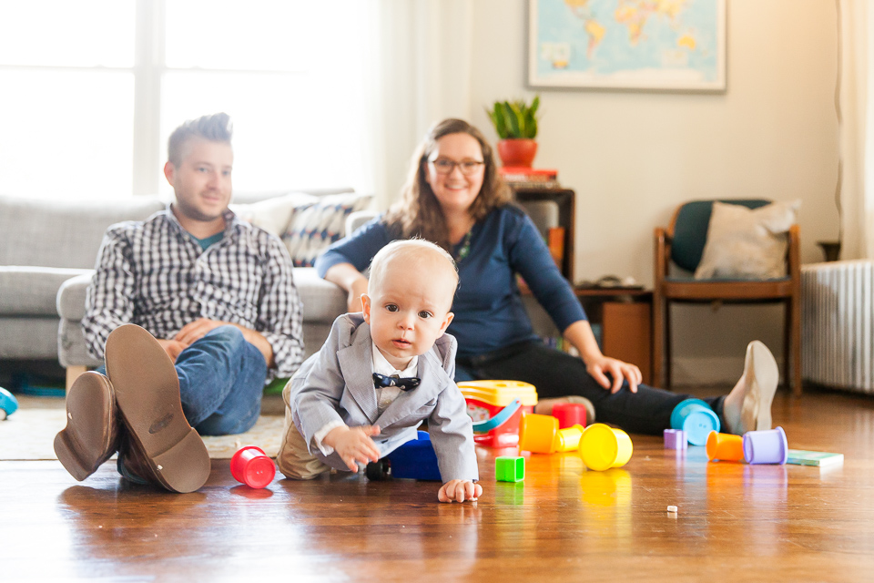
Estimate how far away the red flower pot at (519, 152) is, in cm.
329.7
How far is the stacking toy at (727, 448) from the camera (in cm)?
150.1
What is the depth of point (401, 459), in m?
1.305
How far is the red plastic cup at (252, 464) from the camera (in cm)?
120.0
